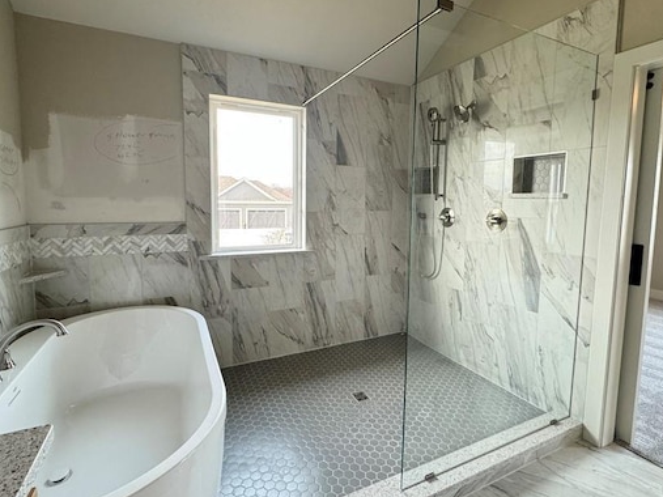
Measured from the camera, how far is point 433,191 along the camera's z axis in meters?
2.64

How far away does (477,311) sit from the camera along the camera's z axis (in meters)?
2.59

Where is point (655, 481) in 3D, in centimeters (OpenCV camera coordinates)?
(152, 109, 171)

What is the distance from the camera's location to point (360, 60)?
275 cm

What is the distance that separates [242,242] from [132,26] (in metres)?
1.64

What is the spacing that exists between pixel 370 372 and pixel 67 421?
75.0 inches

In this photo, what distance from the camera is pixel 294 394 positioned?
2380 mm

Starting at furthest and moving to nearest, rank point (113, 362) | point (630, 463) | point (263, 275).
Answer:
point (263, 275), point (113, 362), point (630, 463)

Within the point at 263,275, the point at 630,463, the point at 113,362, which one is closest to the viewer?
the point at 630,463

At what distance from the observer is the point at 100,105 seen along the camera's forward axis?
217 cm

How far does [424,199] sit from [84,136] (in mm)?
2386

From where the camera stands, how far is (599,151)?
5.99 ft

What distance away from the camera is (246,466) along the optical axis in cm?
177

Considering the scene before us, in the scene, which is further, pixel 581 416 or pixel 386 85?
pixel 386 85

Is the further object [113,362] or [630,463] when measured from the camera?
[113,362]

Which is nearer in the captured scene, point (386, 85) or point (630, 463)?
point (630, 463)

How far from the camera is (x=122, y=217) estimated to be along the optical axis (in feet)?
7.63

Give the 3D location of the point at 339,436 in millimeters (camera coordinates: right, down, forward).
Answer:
(42, 1042, 1996)

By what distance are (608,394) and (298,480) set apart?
1.67 metres

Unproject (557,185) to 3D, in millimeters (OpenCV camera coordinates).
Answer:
(1353, -386, 2062)

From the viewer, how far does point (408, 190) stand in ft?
10.7

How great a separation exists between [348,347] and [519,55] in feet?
8.36

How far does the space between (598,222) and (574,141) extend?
0.48 meters
